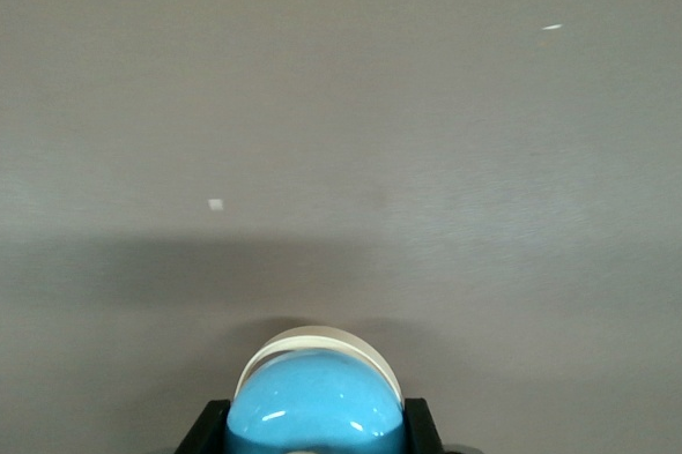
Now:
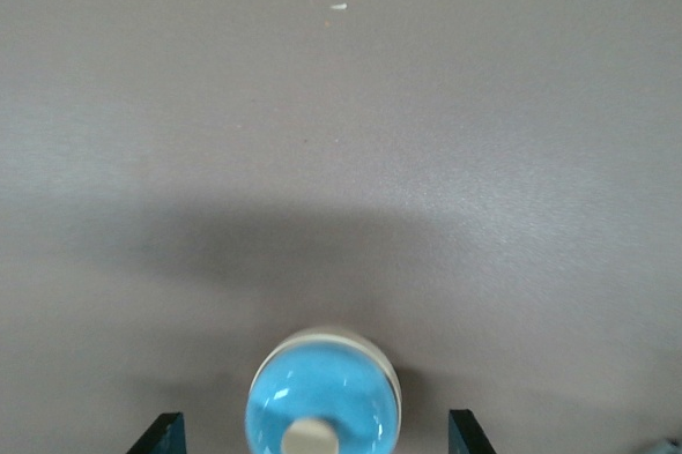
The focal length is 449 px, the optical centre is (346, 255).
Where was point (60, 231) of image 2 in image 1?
[294, 269]
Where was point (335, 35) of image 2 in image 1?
[552, 53]
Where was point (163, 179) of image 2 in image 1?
[400, 204]
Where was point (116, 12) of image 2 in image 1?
[333, 46]
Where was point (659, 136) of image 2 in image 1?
out of view
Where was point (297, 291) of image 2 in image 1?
[543, 294]
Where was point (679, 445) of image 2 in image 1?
out of view
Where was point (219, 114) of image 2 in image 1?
[449, 136]
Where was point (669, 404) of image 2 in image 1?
out of view
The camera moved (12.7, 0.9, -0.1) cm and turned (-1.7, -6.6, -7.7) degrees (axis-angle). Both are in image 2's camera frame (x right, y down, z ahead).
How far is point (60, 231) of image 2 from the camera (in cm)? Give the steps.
In image 1: (294, 269)
Lens distortion: small
Corrected for the turn = (294, 269) rotated by (1.7, 6.6, 7.7) degrees = (345, 252)
Disparity in x = 345 - 60 = 285 px
Pixels from centre = 345 - 346 = -1 px
Depth = (focal length * move right - pixels from centre * move ahead) / disparity = (449 * 12.7 - (-1) * (-0.1)) / 285 = (5702.3 - 0.1) / 285 = 5702.2 / 285 = 20.0 cm
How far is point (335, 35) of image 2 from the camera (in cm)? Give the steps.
In image 1: (552, 53)
Lens distortion: small
Corrected for the turn = (552, 53) rotated by (1.7, 6.6, 7.7) degrees = (651, 58)
Disparity in x = 651 - 335 = 316 px
Pixels from centre = 651 - 346 = 305 px
Depth = (focal length * move right - pixels from centre * move ahead) / disparity = (449 * 12.7 - 305 * (-0.1)) / 316 = (5702.3 - (-30.5)) / 316 = 5732.8 / 316 = 18.1 cm
